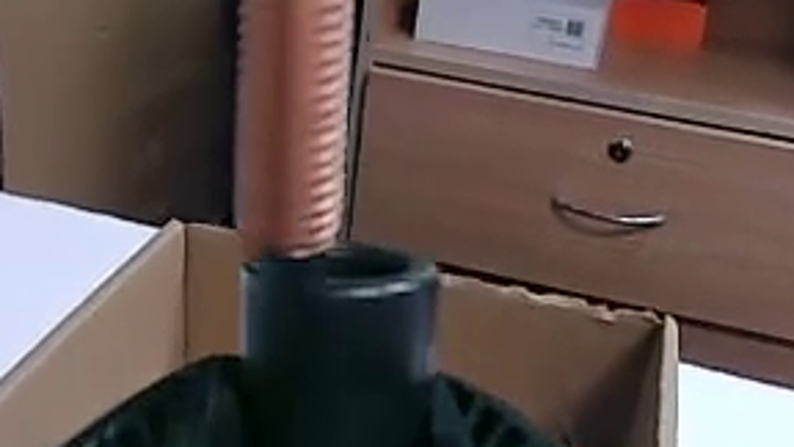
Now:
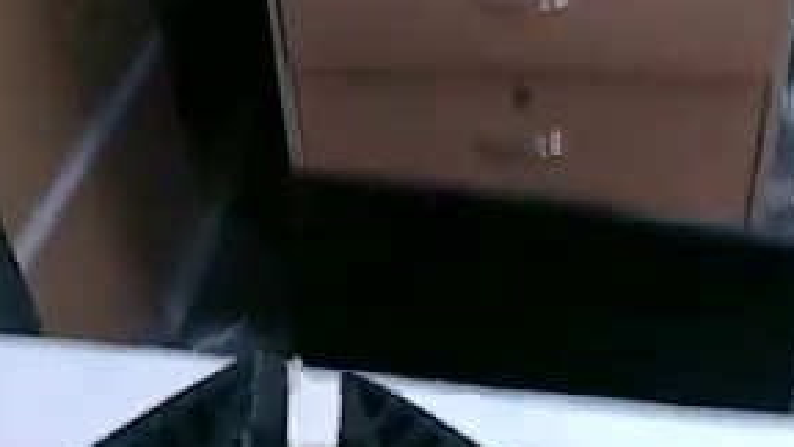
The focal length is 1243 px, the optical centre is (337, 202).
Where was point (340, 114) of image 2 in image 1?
hidden
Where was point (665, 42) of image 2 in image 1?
[751, 294]
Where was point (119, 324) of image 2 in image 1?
out of view
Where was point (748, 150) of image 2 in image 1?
out of view
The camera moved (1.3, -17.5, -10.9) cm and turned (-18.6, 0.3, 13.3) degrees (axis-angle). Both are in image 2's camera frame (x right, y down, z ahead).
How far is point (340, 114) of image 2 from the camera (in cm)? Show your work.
Match in image 1: hidden, so can't triangulate
Depth ≈ 112.4 cm
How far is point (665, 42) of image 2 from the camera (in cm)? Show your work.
Match in image 1: (751, 294)
Lens distortion: small
Corrected for the turn = (751, 294) rotated by (18.6, -0.3, -13.3) degrees = (723, -216)
Shift in y = -216 - 42 = -258 px
Pixels from centre = -216 - 202 = -418 px
Depth = (focal length · move down - pixels from centre · move ahead) / shift = (1243 · (-17.5) - (-418) · (-10.9)) / (-258) = (-21752.5 - 4556.2) / (-258) = -26308.7 / (-258) = 102.0 cm
